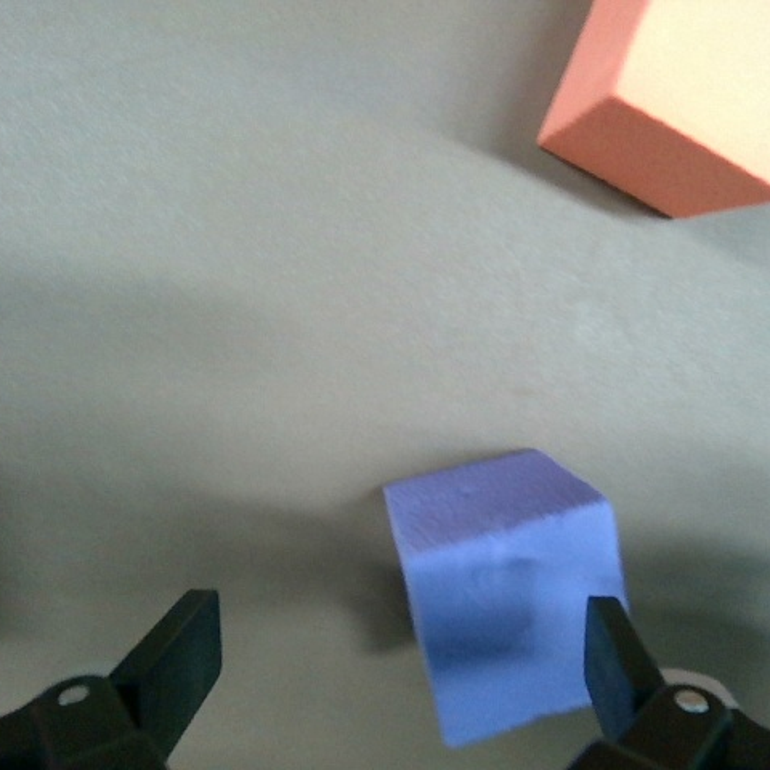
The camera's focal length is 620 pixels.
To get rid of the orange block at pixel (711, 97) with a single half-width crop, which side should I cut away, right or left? Right
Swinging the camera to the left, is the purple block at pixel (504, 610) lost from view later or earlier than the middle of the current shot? Earlier
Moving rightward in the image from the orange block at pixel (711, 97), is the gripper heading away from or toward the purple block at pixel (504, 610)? Away from
